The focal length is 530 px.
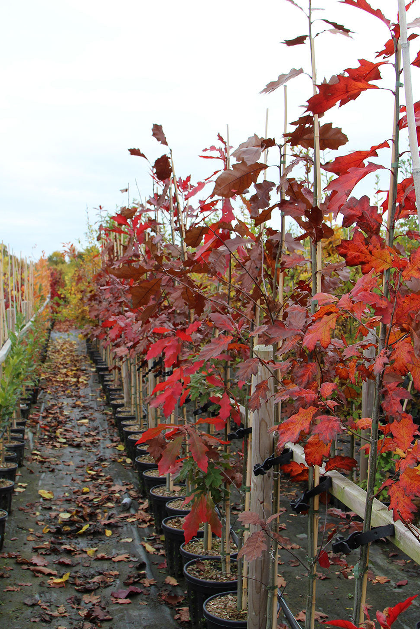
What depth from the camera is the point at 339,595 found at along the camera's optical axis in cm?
317

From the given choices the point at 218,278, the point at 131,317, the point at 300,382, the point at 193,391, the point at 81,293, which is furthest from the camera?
the point at 81,293

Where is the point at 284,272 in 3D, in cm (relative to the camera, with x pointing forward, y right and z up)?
(219, 31, 17)

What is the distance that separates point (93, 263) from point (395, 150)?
10752 millimetres

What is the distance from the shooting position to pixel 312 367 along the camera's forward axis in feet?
4.90

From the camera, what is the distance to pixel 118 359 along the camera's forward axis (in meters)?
6.82

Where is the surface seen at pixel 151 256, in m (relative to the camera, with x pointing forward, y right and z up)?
(3.76, -0.42, 0.41)

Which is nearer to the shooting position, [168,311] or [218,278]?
[218,278]

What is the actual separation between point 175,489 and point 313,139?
118 inches

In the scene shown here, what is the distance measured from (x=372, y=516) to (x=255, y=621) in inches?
33.4

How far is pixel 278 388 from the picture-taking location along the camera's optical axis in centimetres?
201

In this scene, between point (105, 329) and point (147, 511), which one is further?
point (105, 329)

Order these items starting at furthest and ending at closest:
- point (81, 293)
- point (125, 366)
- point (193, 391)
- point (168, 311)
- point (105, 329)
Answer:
1. point (81, 293)
2. point (105, 329)
3. point (125, 366)
4. point (168, 311)
5. point (193, 391)

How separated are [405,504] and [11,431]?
5.39 metres

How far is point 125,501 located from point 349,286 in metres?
2.83

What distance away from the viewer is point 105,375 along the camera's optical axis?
10047mm

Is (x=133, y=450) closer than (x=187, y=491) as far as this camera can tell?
No

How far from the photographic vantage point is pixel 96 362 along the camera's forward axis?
11.9 meters

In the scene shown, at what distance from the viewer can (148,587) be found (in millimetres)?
3258

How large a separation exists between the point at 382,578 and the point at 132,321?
2410 millimetres

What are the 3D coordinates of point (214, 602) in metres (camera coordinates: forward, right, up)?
(2.46, 0.02, -1.34)

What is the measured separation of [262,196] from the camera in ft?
5.61

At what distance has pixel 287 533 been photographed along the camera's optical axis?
4048 millimetres
